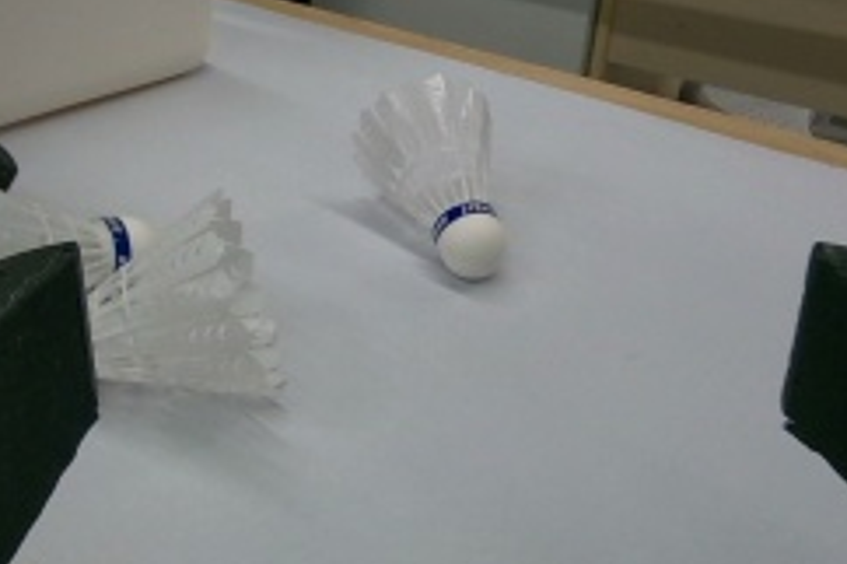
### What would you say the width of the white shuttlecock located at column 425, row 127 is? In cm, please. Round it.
around 4 centimetres

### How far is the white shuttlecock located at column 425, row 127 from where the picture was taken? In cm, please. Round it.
around 30 centimetres

